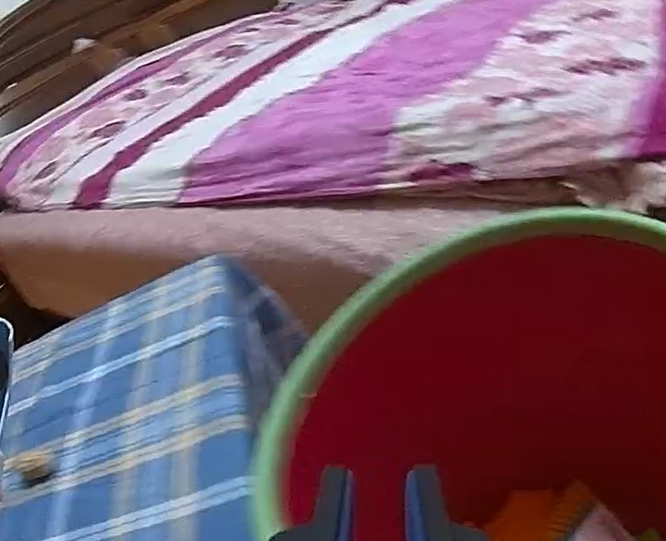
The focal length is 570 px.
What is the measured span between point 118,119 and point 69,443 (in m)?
1.538

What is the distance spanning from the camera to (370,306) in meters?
0.302

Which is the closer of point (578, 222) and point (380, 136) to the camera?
point (578, 222)

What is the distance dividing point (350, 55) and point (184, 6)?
136.6 centimetres

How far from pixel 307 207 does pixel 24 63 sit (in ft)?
5.612

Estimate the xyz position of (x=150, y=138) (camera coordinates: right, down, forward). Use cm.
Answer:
(-44.9, -33.2, 133.0)

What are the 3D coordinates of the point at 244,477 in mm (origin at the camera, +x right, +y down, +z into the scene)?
(-44, 99, 260)

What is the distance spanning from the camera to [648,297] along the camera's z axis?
0.265m

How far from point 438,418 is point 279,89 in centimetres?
105.0

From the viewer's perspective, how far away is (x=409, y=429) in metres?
0.328

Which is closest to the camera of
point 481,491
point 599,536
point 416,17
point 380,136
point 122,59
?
point 599,536

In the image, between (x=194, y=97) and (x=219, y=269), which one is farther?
(x=194, y=97)

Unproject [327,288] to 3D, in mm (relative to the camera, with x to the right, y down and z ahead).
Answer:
(-7, 22, 680)

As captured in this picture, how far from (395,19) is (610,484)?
1.525 metres

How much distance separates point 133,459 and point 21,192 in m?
1.487

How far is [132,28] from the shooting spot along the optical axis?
2119mm

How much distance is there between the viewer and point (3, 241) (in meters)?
1.440

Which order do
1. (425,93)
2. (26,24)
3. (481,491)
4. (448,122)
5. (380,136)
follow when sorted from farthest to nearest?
(26,24) > (425,93) > (380,136) > (448,122) > (481,491)

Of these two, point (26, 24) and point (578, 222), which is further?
point (26, 24)

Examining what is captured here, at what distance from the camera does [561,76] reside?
684 millimetres

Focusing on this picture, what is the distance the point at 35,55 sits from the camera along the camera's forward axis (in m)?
1.837

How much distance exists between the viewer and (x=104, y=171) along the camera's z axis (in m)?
1.248

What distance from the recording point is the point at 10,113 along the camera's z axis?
174.8 centimetres
